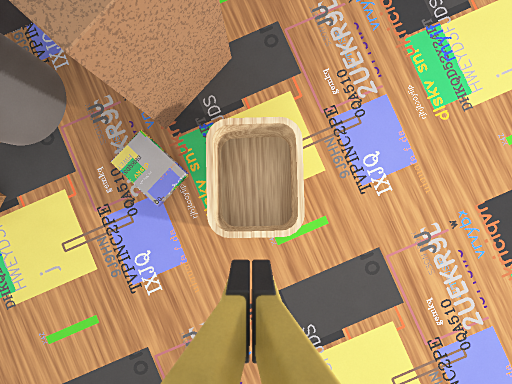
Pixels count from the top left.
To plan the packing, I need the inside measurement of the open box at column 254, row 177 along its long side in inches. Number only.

3

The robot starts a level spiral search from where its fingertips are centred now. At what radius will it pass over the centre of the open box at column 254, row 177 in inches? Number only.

2

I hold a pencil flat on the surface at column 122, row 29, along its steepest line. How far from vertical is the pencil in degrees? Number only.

0

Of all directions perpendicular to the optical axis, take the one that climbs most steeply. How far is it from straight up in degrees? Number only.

88

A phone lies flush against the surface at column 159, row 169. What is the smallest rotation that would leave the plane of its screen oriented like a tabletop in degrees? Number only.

0

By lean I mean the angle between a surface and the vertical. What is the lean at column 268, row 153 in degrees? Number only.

90

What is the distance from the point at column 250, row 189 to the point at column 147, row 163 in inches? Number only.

3

